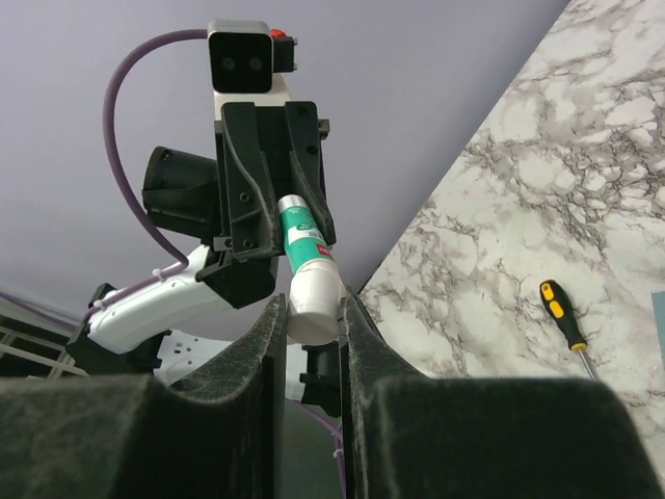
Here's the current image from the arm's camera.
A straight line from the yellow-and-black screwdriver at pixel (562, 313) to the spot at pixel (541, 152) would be 10.5 inches long.
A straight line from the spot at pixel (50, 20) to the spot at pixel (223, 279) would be 19.4 inches long.
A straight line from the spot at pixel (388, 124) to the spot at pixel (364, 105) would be 2.3 inches long.
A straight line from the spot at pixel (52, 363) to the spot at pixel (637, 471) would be 112.5 inches long.
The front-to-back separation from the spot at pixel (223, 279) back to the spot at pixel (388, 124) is 14.0 inches.
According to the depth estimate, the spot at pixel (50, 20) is 22.3 inches from the camera.
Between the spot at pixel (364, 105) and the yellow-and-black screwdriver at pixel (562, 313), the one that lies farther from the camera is the spot at pixel (364, 105).
